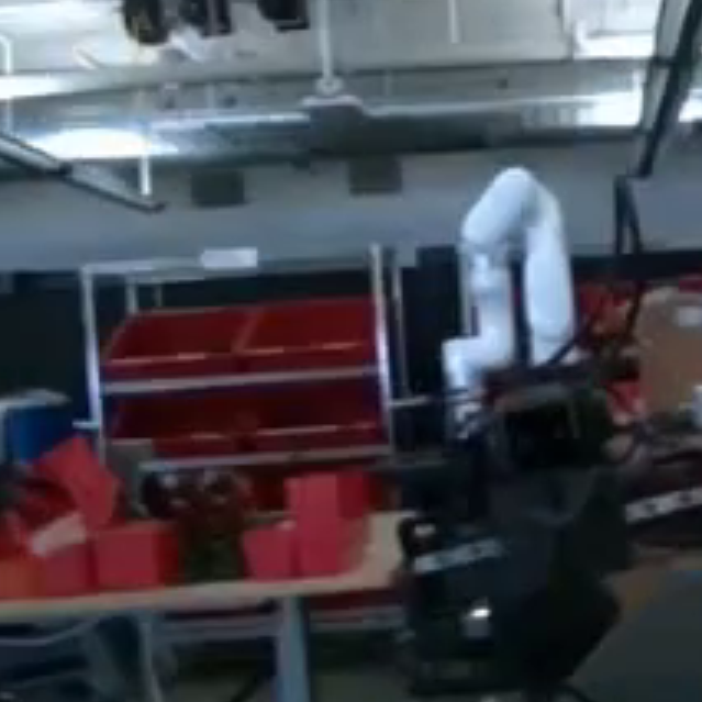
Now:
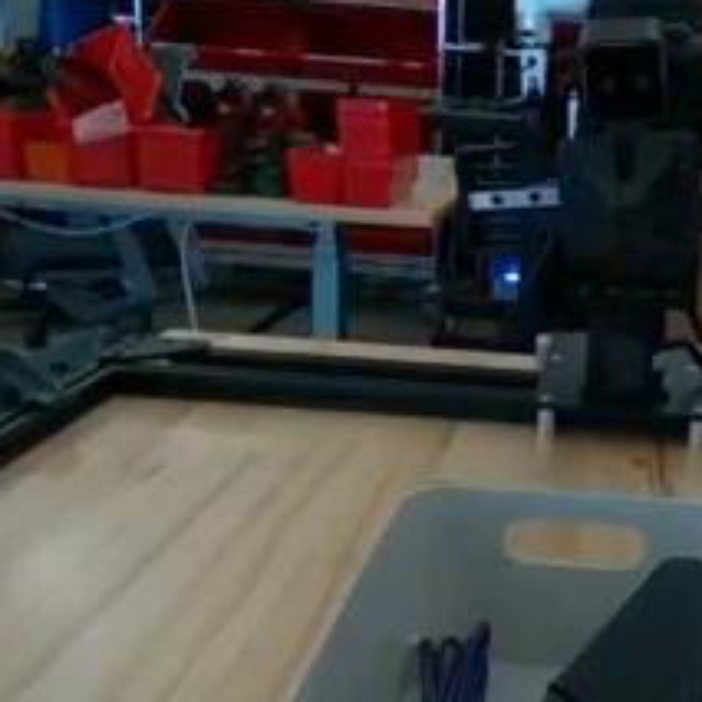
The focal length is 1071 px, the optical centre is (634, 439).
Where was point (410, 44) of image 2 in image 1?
[358, 407]
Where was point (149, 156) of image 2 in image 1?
[108, 559]
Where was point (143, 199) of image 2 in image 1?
[103, 601]
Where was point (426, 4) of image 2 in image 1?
[369, 370]
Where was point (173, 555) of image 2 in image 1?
out of view
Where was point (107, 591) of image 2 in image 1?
out of view
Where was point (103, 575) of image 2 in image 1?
out of view
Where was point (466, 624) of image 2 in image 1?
out of view
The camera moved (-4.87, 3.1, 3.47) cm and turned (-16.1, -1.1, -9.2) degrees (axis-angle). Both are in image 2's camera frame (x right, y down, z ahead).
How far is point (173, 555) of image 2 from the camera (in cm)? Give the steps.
In image 1: out of view, so can't triangulate
Depth: about 54.2 cm
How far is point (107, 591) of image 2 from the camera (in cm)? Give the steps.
In image 1: out of view, so can't triangulate
Depth: about 50.3 cm
